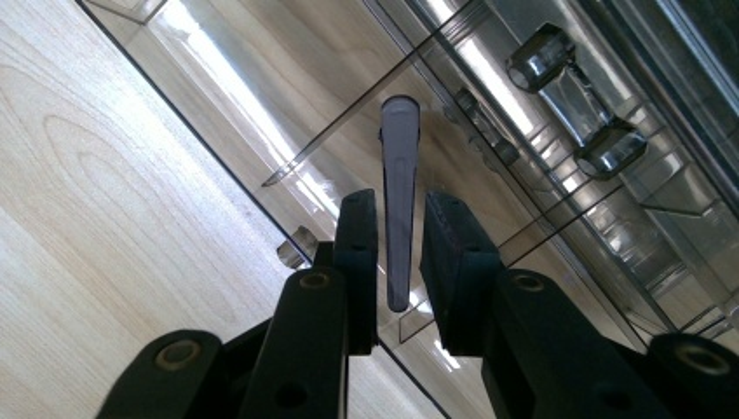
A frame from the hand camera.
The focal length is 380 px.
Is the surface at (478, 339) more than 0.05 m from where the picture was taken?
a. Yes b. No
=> a. Yes
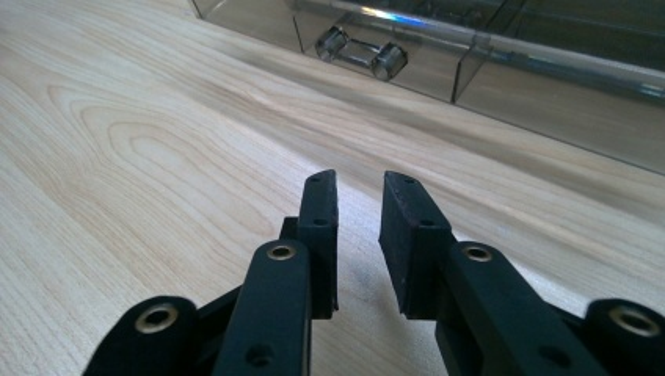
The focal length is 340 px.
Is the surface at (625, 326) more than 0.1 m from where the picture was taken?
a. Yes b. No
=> b. No
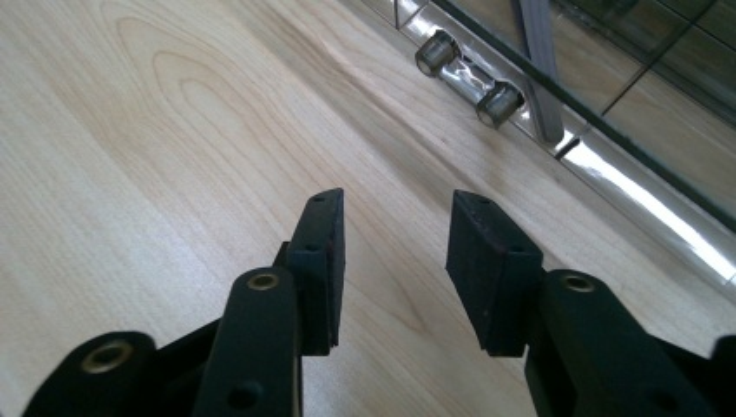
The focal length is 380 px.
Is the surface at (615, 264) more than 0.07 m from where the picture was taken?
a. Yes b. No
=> a. Yes
